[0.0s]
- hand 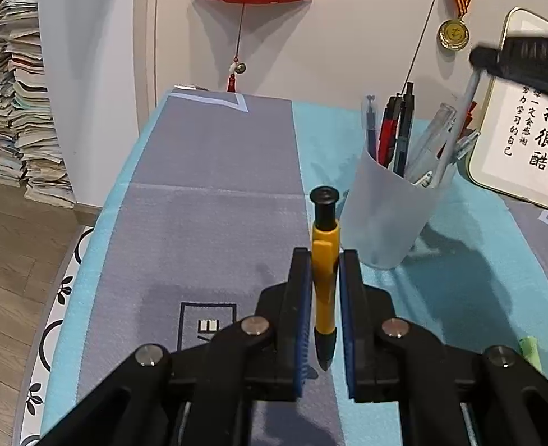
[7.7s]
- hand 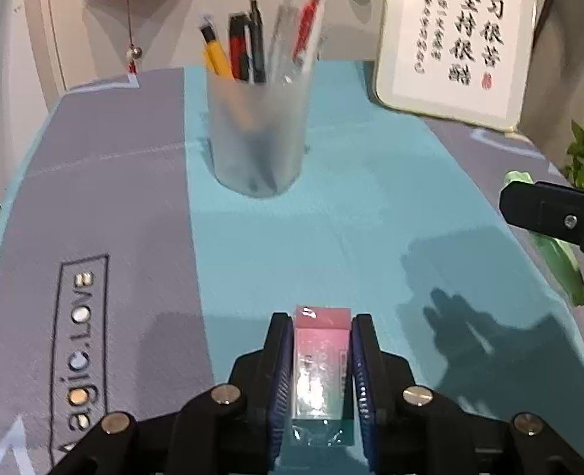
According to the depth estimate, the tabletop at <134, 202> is 10.5 in from the camera.
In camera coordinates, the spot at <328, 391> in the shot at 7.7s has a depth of 4.2 in.
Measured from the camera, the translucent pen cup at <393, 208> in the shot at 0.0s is 9.1 in away.
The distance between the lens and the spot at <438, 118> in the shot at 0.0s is 8.9 in.
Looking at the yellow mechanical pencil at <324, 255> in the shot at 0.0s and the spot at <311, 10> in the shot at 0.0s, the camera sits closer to the yellow mechanical pencil at <324, 255> in the shot at 0.0s.
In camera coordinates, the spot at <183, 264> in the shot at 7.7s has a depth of 9.2 in.
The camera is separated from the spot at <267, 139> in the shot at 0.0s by 15.1 in.
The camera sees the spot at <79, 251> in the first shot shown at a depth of 33.4 in.
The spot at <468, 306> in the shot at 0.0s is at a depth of 10.1 in.
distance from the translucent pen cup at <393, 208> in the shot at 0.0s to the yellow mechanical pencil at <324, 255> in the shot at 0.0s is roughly 5.4 in
